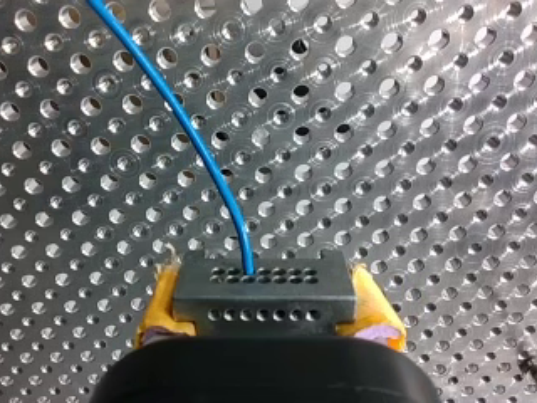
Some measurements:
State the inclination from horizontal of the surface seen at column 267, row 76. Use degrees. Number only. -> 0
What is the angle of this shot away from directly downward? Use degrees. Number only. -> 28
